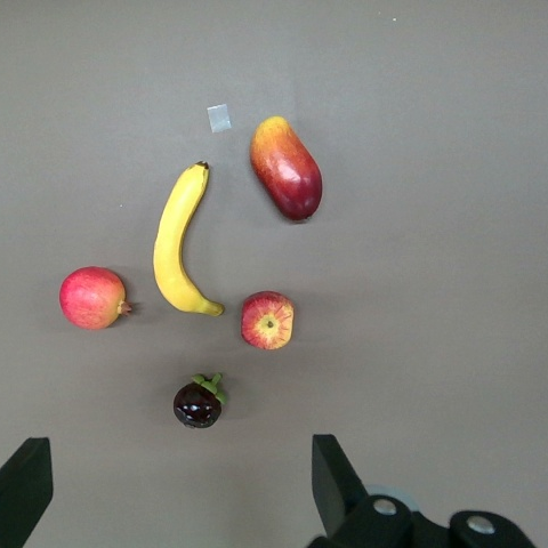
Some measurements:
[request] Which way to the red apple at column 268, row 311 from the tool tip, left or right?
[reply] Hmm, right.
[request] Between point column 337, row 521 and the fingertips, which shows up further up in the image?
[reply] In the image, the fingertips appear further up.
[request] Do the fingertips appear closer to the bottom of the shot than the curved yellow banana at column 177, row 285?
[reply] Yes.
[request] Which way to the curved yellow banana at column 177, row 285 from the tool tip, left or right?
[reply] Hmm, left.
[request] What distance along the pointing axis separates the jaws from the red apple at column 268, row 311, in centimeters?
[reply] I'd say 34.7 cm.
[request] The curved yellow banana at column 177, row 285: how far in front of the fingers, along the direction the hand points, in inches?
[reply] It's 15.0 in.
